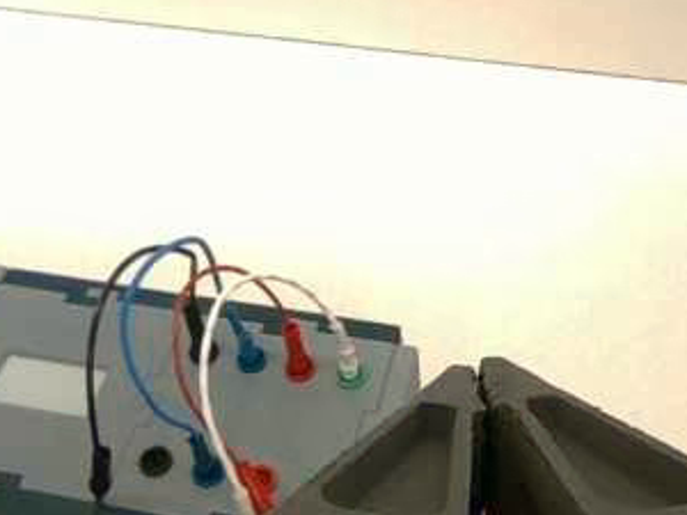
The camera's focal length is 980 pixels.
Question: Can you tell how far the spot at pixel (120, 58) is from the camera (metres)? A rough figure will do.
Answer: Approx. 0.74 metres.

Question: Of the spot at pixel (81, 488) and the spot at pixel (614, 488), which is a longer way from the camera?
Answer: The spot at pixel (81, 488).

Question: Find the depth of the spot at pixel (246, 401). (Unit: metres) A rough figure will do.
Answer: Approx. 0.43 metres.

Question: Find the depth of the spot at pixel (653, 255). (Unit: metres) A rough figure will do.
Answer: Approx. 0.57 metres.

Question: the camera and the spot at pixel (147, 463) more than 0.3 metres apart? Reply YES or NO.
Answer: YES.

